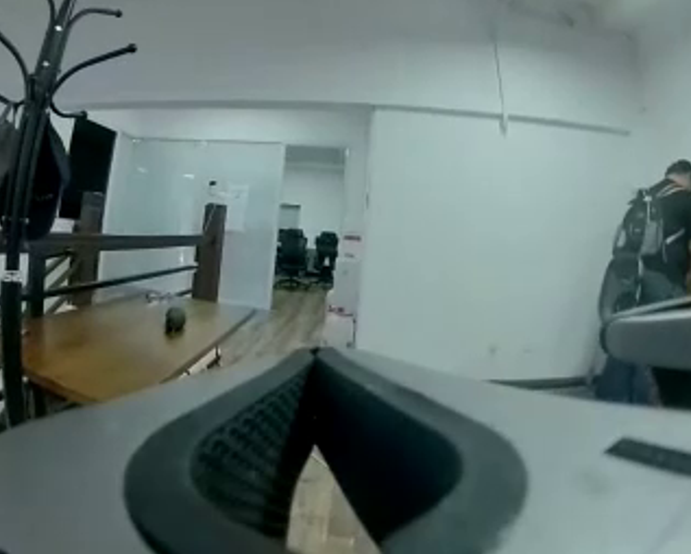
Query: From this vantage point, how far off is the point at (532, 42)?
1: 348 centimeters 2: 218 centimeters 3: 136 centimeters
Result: 2
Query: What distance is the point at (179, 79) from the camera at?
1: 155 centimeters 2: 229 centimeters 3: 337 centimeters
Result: 2
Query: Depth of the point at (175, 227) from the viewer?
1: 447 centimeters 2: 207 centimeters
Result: 1
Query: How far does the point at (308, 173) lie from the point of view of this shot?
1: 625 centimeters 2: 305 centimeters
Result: 1
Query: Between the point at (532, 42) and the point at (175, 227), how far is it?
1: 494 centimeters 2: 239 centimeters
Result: 1
